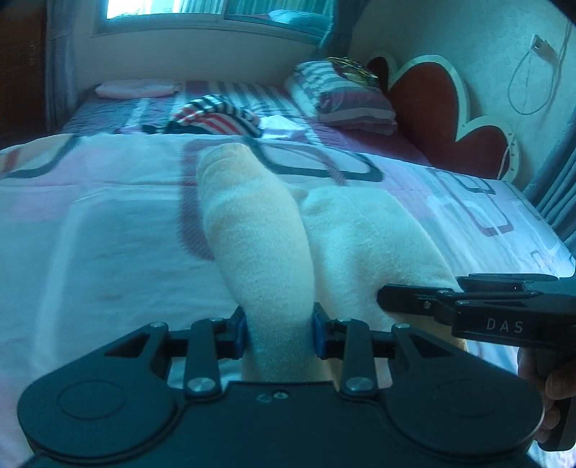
Which is nearest the camera out of the surface at (363, 374) and the surface at (197, 76)? The surface at (363, 374).
Where along the depth axis is the surface at (206, 98), counting from the camera? [inches] About 32.1 in.
Depth to the surface at (146, 37), please. [inches] About 45.5 in.
Find the distance between the surface at (414, 239) and the camera. [inches] About 7.6 in.
Estimate how far from the lens the surface at (393, 288) is. [inches] About 6.3 in.
What depth would a depth sensor at the camera report for the surface at (90, 71)? [inches] About 44.9 in.
